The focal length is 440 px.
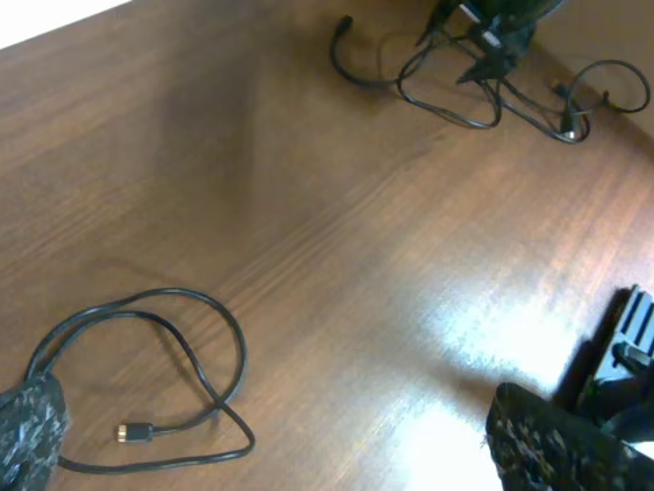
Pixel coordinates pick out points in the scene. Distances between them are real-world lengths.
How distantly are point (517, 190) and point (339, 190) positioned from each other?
0.28 metres

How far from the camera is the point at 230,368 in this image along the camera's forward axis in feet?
1.38

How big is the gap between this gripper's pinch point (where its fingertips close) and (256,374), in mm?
349

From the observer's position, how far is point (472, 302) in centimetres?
55.2

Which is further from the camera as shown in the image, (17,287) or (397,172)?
(397,172)

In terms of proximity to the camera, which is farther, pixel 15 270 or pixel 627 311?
pixel 627 311

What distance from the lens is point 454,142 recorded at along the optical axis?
2.200ft

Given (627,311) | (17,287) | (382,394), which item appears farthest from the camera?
(627,311)

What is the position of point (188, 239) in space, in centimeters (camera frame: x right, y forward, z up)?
(-14.8, 46.1, 0.6)

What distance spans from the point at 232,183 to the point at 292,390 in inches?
9.47

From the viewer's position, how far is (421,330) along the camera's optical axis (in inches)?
20.12

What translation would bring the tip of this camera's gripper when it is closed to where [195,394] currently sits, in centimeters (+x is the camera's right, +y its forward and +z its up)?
(-11.2, 30.3, -10.4)

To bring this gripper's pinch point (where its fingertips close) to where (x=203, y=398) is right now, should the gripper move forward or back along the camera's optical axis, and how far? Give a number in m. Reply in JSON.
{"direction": "forward", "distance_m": 0.305}

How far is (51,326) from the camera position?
0.38 m

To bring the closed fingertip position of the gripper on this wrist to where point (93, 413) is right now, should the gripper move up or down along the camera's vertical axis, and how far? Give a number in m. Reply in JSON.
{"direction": "down", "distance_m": 0.112}

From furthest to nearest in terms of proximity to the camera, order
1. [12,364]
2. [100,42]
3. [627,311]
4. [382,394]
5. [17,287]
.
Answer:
[627,311] → [100,42] → [382,394] → [17,287] → [12,364]

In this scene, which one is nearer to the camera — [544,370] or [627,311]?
[544,370]

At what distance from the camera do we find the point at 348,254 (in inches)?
20.56

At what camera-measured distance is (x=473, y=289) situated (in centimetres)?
56.2

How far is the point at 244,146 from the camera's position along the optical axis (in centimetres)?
53.9

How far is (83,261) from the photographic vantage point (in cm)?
41.3

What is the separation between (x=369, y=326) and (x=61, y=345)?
0.31 metres

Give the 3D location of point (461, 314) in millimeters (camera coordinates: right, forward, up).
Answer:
(157, 539, -81)

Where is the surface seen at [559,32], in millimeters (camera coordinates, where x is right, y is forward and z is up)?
(424, 849, 392)

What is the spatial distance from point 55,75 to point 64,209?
18.2 cm

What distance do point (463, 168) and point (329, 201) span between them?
22.7 cm

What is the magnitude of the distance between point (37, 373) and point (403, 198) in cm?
45.2
